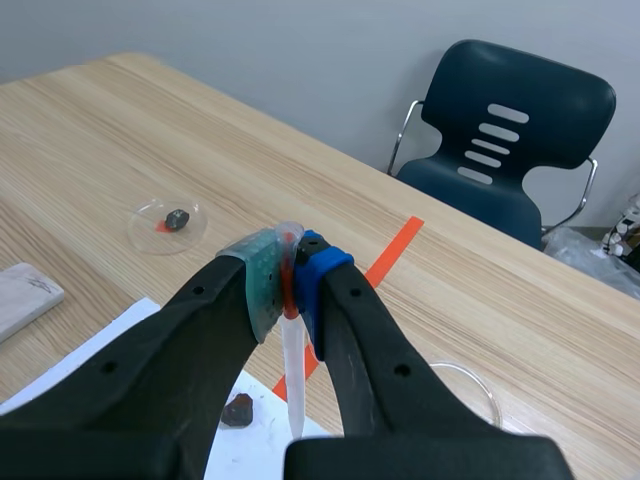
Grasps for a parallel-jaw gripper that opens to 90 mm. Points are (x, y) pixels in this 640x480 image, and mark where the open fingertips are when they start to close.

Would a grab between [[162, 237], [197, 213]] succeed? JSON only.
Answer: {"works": true}

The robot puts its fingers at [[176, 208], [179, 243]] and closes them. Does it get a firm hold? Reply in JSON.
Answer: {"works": true}

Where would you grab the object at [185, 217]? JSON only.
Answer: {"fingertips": [[160, 234], [195, 214]]}

